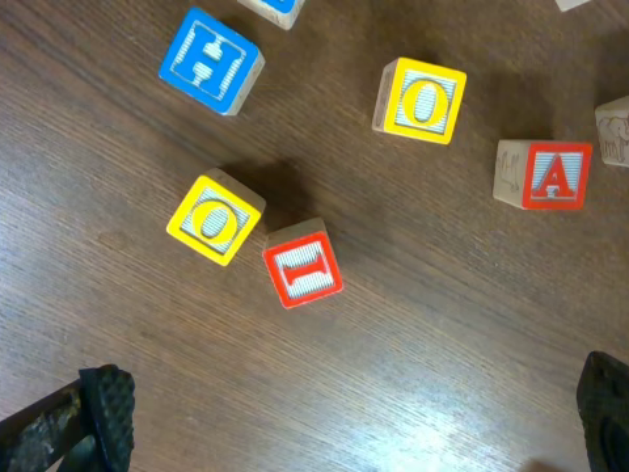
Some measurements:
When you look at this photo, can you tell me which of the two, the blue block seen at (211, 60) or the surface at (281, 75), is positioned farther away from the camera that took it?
the surface at (281, 75)
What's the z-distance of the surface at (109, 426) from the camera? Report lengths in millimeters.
~91 millimeters
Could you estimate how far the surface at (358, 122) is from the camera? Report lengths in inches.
~8.1 inches
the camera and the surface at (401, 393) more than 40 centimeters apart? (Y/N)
N
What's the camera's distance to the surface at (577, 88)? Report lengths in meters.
~0.203 meters
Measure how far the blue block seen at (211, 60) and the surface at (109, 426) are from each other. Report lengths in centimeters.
~13.3 centimeters
